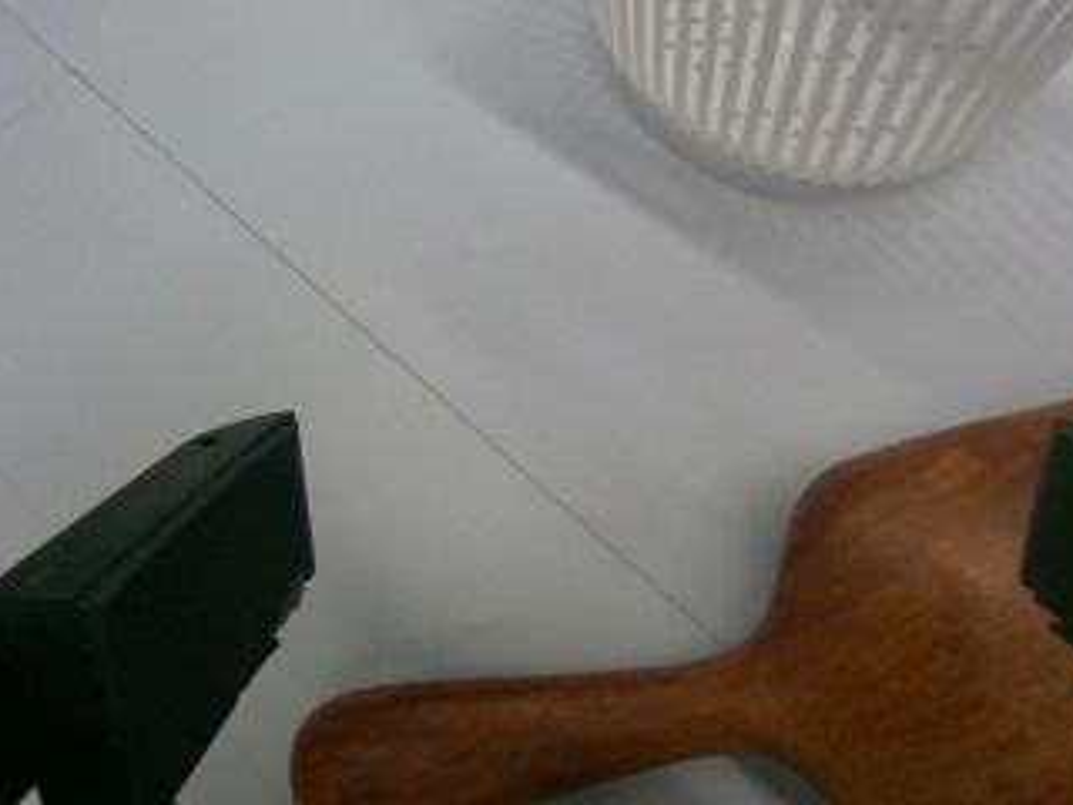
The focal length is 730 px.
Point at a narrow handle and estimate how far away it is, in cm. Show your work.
Position in the image: (504, 739)
Edge pixels: (294, 754), (739, 724)
Span in the image = √((739 − 294)² + (754 − 724)²) = 446 px
Actual span ≈ 9.3 cm
Distance from the camera = focal length × actual span / span in the image = 730 × 9.3 / 446 = 15.2 cm
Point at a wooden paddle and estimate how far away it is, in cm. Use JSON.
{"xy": [907, 682], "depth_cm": 12.4}
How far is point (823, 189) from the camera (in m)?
0.195
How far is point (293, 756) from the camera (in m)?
0.154
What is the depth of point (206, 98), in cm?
22.1
